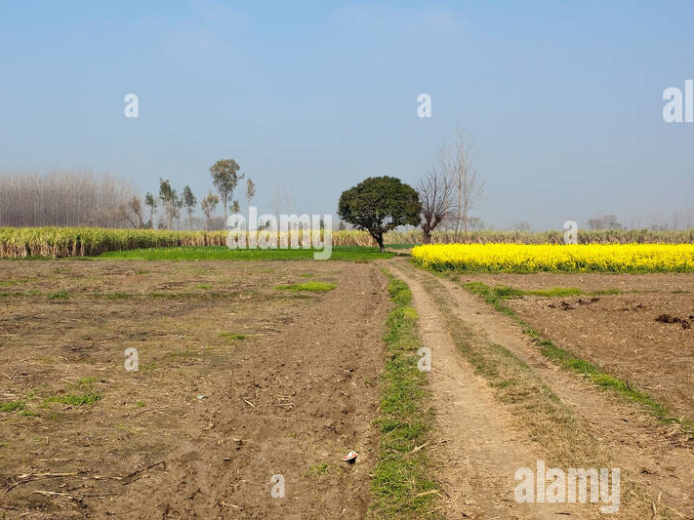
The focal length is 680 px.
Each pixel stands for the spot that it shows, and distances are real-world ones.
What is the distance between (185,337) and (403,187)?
56.0m

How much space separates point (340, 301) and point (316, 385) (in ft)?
40.8

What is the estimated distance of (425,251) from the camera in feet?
151

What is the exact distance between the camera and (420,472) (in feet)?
21.1

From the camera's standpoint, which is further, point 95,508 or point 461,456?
point 461,456

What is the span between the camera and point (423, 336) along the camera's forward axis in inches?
583

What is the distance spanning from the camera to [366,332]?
15942 millimetres

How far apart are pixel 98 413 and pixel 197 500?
9.48 ft

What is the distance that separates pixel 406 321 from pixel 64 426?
10.7m

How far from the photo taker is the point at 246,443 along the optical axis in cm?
742

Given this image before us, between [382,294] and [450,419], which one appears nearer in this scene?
[450,419]

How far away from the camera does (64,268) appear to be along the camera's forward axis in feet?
126

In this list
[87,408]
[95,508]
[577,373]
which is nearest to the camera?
[95,508]

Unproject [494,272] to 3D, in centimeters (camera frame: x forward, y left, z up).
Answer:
(3633, -758, -71)

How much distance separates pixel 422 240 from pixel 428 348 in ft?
215

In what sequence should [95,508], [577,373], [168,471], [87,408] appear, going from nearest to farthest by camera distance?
[95,508] → [168,471] → [87,408] → [577,373]

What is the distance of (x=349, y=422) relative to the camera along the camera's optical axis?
844cm

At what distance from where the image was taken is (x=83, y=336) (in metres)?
13.9

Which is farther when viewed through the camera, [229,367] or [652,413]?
[229,367]

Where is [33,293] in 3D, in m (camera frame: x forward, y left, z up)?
(22.85, 11.02, -1.18)

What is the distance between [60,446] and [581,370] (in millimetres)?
7966

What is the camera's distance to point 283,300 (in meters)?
22.9

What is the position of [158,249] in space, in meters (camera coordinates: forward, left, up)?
(68.68, 19.56, 1.07)
